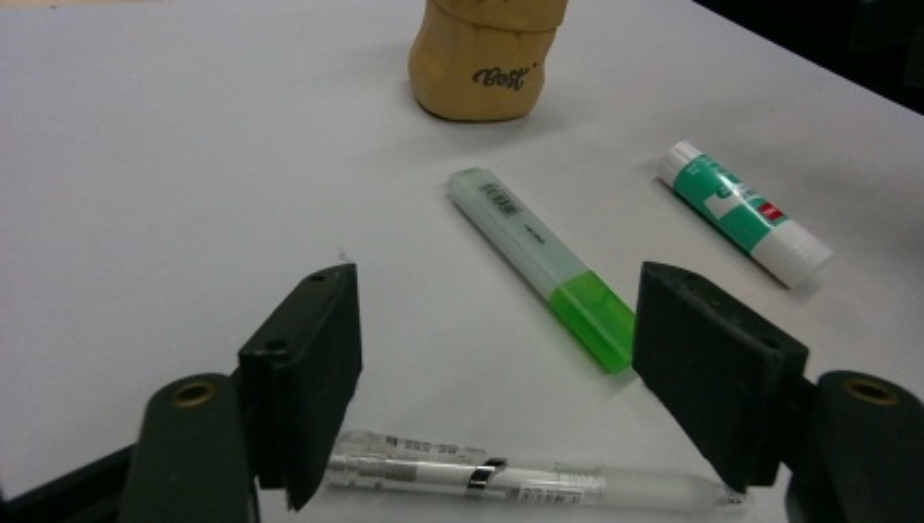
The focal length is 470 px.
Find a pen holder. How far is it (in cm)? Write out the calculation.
Location: (476, 64)
Edge pixels: (410, 61), (543, 61)
Size in pixels = 543 - 410 = 133 px
True size ≈ 7.7 cm
Depth = focal length × true size / size in pixels = 470 × 7.7 / 133 = 27.2 cm
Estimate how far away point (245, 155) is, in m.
0.233
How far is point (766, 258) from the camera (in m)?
0.238
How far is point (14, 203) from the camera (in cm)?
18.8
